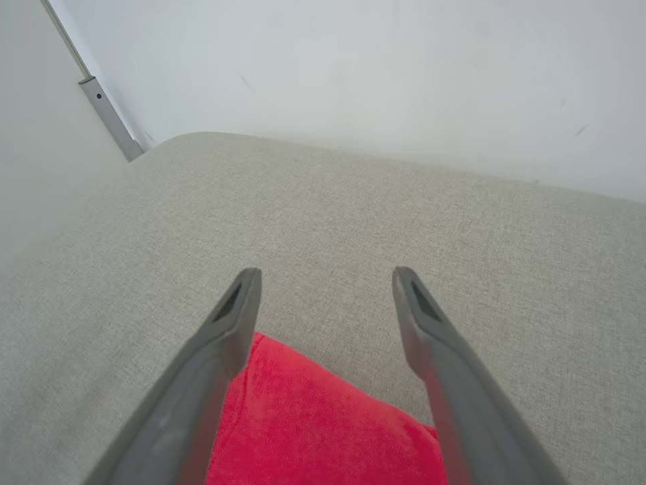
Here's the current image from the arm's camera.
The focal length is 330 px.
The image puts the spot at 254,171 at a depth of 0.43 meters.
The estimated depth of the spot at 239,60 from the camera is 0.61 meters.
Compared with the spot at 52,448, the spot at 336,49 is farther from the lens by 0.26 meters.
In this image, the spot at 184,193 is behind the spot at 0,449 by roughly 0.16 meters.
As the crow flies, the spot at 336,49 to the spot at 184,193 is 0.32 meters.
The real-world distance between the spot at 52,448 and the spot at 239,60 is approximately 0.62 meters.
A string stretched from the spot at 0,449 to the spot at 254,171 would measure 0.35 meters.
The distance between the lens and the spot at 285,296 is 0.28 meters.
